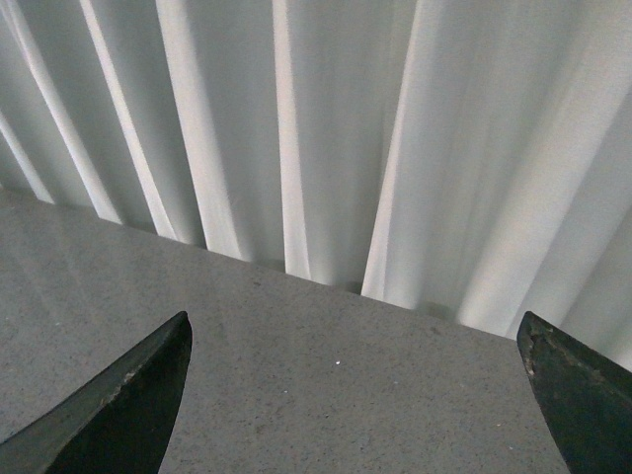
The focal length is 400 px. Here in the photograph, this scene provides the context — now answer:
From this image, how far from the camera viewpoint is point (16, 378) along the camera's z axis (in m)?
0.490

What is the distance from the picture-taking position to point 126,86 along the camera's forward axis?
0.523 metres

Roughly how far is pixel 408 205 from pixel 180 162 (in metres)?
0.364

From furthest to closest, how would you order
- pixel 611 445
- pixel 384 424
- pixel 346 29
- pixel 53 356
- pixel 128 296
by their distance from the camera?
pixel 128 296 → pixel 53 356 → pixel 384 424 → pixel 346 29 → pixel 611 445

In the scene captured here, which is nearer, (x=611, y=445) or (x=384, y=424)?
(x=611, y=445)

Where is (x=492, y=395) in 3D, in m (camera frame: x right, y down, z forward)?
(0.211, 0.182, 0.467)

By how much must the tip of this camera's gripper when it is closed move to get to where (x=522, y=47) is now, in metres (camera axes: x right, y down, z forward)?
(0.180, -0.199, 0.253)

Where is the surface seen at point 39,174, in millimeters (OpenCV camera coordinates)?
(-540, -134, 762)

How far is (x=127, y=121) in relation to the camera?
559mm

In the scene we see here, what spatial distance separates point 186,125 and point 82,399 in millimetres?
516

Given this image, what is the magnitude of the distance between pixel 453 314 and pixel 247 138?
1.270 ft

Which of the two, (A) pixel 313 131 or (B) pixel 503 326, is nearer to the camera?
(A) pixel 313 131

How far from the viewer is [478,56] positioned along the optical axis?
1.217 ft

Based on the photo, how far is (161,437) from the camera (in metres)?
0.084

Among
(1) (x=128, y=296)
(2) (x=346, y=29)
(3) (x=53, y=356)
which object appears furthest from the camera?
(1) (x=128, y=296)

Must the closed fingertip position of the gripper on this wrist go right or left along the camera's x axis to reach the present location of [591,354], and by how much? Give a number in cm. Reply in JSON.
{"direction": "right", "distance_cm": 4.8}

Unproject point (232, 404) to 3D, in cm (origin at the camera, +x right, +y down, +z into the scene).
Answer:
(-9.8, 19.0, 46.2)

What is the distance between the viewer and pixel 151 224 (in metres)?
0.758

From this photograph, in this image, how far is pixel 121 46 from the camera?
492mm

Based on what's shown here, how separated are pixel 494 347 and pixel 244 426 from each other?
337 mm

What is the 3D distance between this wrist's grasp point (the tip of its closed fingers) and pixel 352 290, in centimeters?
53.8

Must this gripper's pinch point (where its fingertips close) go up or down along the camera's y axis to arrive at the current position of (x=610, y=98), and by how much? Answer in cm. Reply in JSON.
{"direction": "up", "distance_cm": 14.4}

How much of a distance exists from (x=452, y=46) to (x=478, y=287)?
299 mm

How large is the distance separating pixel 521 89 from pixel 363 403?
0.375 metres

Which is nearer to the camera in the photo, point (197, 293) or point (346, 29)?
point (346, 29)

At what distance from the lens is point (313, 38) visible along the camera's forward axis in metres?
0.399

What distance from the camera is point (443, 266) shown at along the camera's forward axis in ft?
1.782
